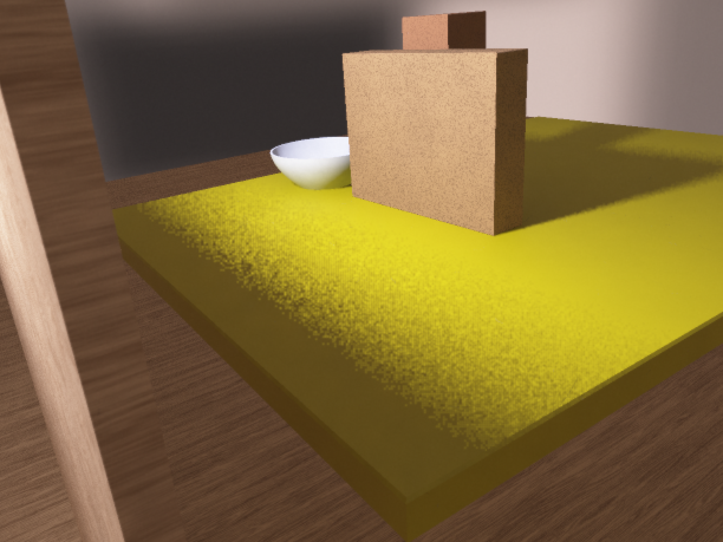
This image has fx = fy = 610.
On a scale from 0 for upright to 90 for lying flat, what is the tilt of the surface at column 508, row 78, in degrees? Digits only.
0
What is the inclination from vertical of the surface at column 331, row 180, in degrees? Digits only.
41
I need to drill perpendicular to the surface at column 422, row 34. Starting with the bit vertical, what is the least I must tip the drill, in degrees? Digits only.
90
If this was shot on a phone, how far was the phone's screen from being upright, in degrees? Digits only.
23
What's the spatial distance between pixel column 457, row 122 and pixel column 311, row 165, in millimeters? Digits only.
252
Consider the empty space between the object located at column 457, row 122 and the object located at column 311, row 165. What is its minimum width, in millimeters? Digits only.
18
